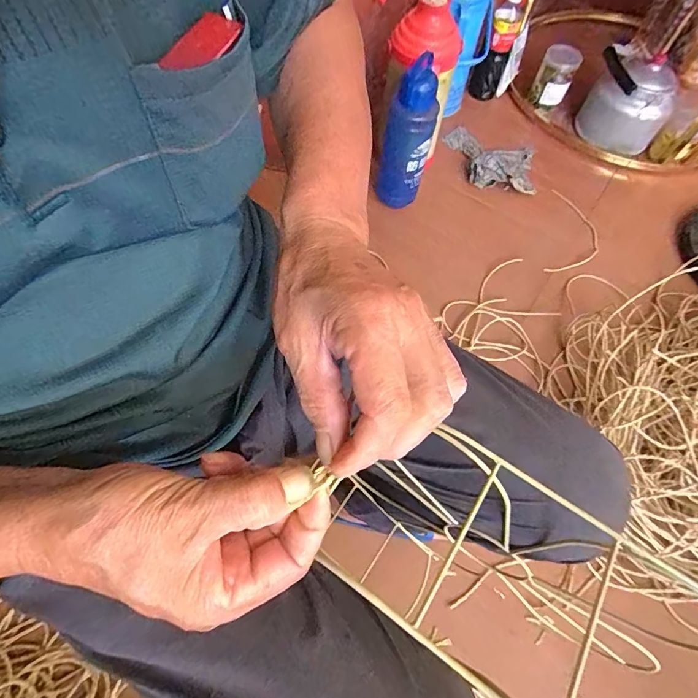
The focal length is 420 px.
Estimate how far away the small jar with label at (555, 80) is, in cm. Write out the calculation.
Endpoints: (569, 45), (539, 107)
True span ≈ 19.6 cm
Apparent span = √((569 - 539)² + (107 - 45)²) = 69 px
Distance = focal length × true span / apparent span = 420 × 19.6 / 69 = 119.3 cm
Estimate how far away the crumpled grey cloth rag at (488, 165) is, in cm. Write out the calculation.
Endpoints: (442, 140), (531, 168)
True span ≈ 25.4 cm
Apparent span = √((531 - 442)² + (168 - 140)²) = 93 px
Distance = focal length × true span / apparent span = 420 × 25.4 / 93 = 114.7 cm
